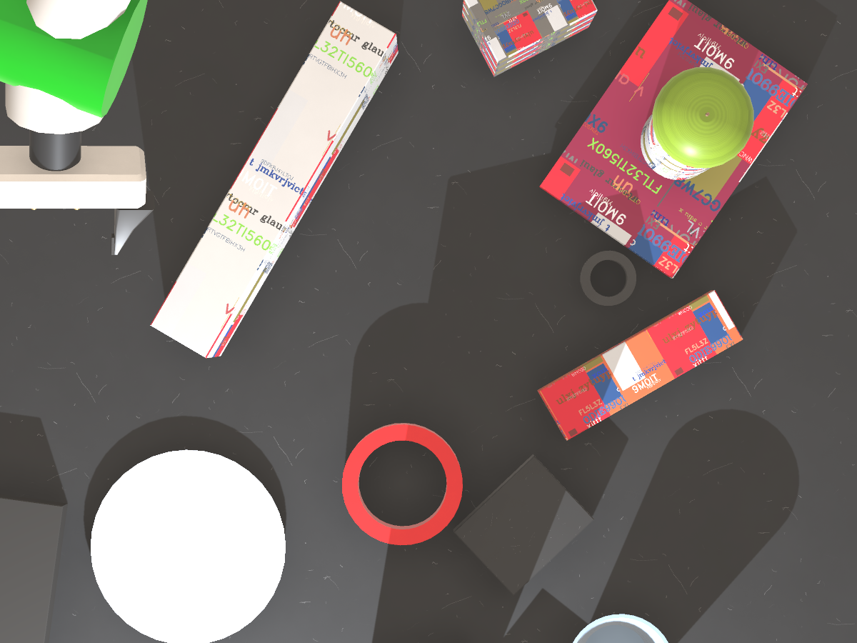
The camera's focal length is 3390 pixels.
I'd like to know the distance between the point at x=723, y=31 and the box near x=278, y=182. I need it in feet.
1.4
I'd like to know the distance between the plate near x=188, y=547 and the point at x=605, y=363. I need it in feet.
1.3
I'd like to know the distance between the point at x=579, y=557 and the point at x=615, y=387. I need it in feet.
0.5
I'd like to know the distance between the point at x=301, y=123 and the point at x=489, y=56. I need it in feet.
0.6
